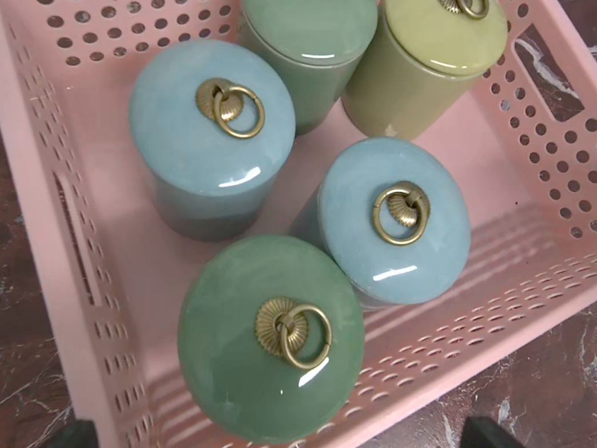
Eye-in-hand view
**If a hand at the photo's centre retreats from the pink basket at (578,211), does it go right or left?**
Left.

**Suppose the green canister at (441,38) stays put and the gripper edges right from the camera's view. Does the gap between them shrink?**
Yes.

